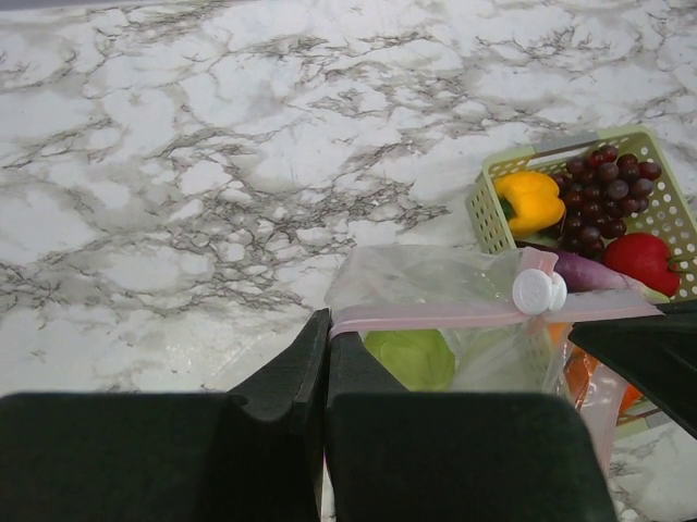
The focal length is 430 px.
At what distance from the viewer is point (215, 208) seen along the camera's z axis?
48.7 centimetres

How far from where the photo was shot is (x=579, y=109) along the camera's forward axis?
57.0 cm

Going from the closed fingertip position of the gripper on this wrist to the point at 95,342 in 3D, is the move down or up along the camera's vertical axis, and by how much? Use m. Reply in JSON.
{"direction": "down", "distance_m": 0.060}

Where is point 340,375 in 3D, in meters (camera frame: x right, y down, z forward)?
(-0.002, 0.022, 0.088)

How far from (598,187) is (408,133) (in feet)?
0.74

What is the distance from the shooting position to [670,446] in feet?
1.55

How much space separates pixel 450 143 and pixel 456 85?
0.287ft

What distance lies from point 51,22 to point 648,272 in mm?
755

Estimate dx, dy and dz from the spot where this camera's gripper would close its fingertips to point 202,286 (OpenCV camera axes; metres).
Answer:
(-0.157, 0.003, 0.315)

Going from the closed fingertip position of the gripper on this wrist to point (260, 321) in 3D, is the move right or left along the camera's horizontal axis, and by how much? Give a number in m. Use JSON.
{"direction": "left", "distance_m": 0.092}

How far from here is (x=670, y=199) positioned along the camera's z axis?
0.46m

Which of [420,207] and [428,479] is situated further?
[420,207]

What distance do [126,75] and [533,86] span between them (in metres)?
0.52

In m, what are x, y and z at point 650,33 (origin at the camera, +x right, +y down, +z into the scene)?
(0.436, -0.341, 0.616)

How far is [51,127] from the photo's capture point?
0.49 meters

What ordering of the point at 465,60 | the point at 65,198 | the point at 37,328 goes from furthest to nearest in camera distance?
the point at 465,60
the point at 65,198
the point at 37,328

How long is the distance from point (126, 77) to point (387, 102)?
0.32m

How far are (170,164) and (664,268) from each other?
556 millimetres

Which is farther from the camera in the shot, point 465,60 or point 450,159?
point 465,60

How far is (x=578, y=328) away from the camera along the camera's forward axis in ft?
0.67

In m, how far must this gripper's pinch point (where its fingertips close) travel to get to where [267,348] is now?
0.33

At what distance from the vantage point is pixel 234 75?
0.53 meters

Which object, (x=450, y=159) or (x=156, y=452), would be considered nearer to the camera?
(x=156, y=452)

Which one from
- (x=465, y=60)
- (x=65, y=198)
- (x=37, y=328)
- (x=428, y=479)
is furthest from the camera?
(x=465, y=60)

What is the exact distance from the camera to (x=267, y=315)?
1.520 ft

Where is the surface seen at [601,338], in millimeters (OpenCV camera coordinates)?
(118, 34, 200)

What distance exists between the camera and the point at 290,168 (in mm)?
508
